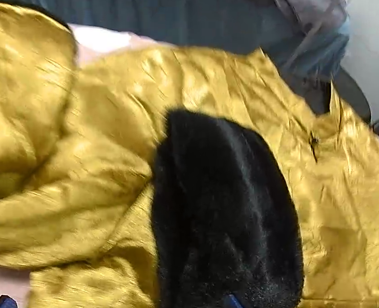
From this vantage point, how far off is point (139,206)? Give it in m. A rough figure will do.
roughly 0.17 m
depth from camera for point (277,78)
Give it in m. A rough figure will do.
roughly 0.33 m
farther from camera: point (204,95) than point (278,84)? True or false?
false
